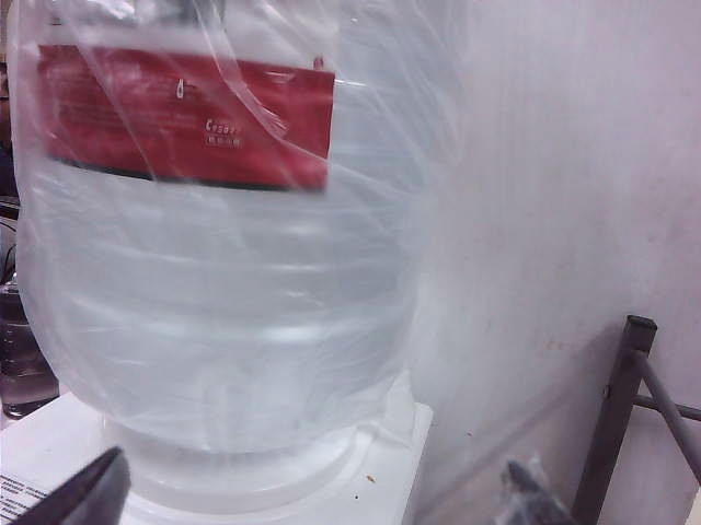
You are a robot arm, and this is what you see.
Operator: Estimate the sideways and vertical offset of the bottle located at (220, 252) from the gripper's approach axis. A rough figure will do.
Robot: It's 0.06m left and 0.04m down in the gripper's frame.
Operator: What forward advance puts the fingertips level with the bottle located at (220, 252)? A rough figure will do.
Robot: 0.14m along the approach axis.
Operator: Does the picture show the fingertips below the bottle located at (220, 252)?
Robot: Yes.
